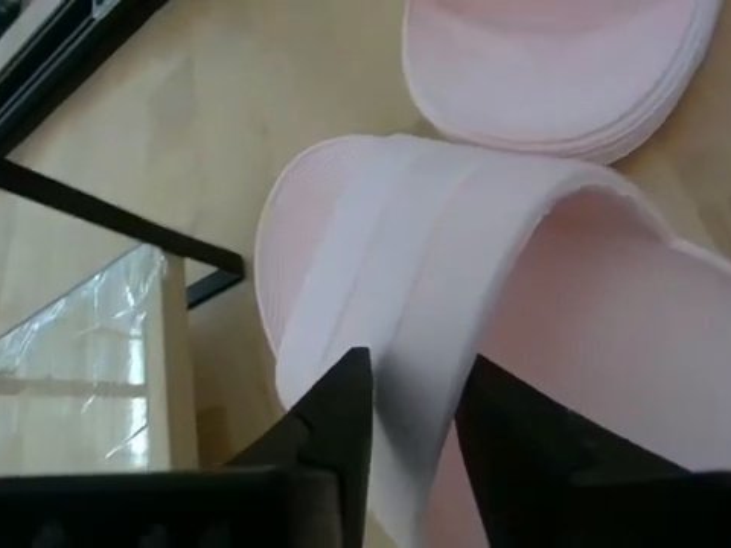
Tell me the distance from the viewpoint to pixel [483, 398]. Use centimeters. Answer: Roughly 8.2cm.
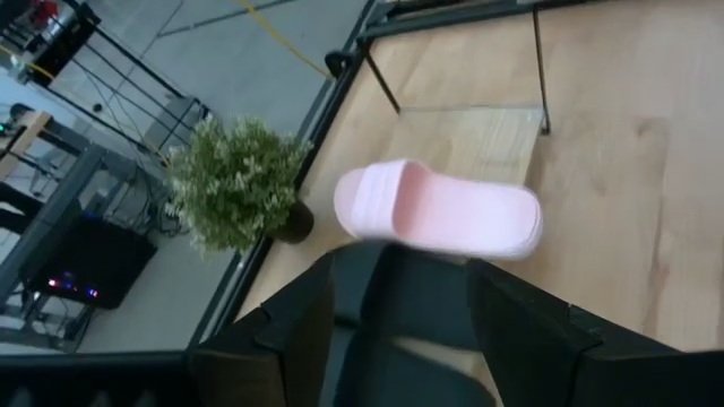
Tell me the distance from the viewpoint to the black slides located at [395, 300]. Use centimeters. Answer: Roughly 37.0cm.
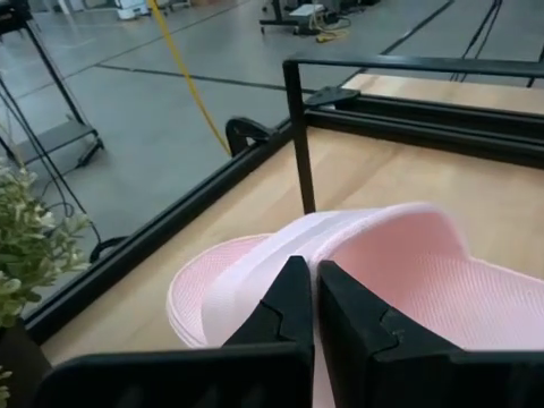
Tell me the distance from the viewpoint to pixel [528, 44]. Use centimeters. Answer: Roughly 268.3cm.
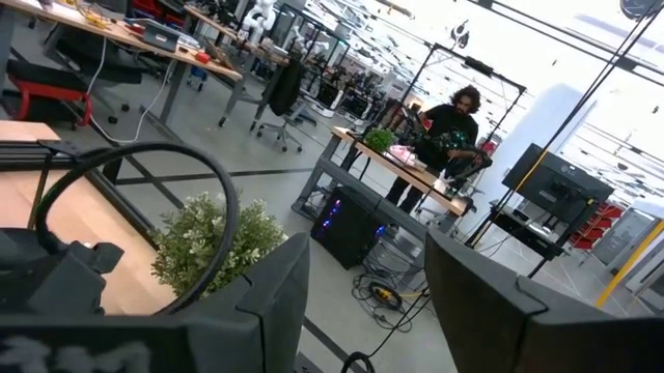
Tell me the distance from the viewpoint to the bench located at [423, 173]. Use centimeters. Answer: Roughly 277.2cm.
